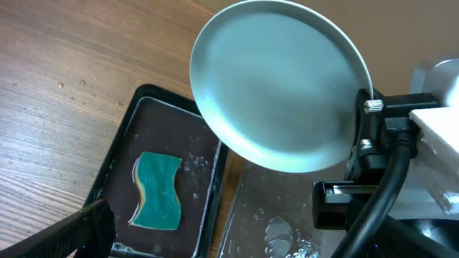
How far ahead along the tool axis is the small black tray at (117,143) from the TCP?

25.8 centimetres

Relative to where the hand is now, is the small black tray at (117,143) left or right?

Left

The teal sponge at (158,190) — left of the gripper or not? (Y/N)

Y

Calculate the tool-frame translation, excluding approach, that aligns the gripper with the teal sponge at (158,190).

Left: 11.1 centimetres, down: 17.4 centimetres

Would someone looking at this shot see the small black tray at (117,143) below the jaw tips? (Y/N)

N

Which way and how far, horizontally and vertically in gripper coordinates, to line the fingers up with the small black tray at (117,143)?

Left: 18.2 centimetres, down: 11.5 centimetres

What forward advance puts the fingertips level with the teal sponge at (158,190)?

21.4 centimetres

